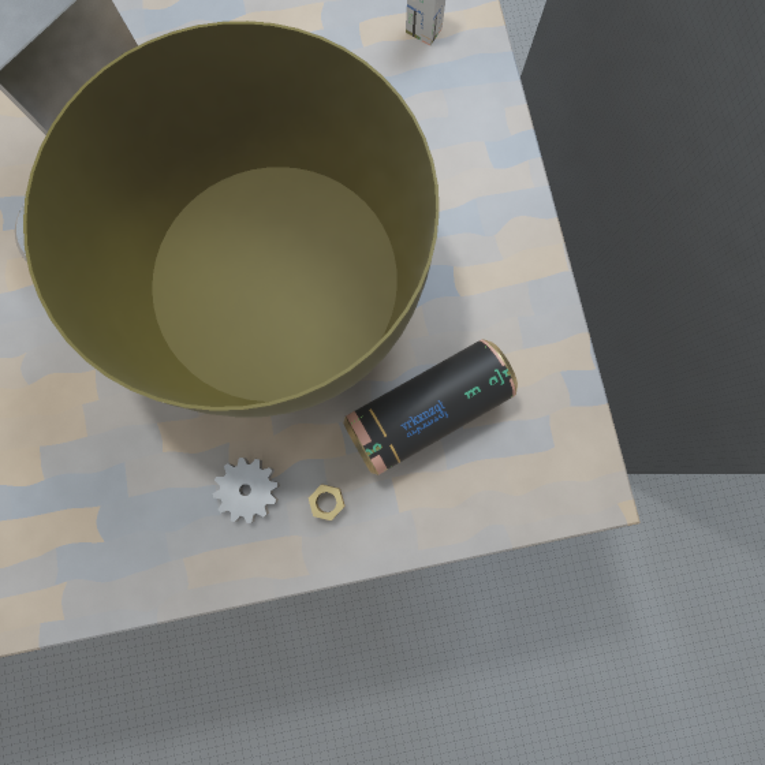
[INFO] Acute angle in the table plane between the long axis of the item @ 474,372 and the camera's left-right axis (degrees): 30°
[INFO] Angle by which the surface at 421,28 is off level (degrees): 90°
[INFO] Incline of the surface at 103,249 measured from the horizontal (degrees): 80°
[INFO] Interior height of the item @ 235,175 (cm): 13.7 cm
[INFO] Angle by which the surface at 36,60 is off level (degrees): 90°
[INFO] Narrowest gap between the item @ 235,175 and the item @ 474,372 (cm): 1.9 cm
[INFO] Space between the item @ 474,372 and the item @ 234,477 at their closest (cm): 6.9 cm
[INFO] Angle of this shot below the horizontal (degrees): 81°
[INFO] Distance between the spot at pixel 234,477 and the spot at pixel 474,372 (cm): 21.0 cm
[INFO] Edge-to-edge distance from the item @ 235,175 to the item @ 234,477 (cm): 4.2 cm
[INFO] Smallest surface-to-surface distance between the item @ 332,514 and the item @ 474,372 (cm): 2.9 cm
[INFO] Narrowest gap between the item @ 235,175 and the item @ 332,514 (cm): 6.5 cm
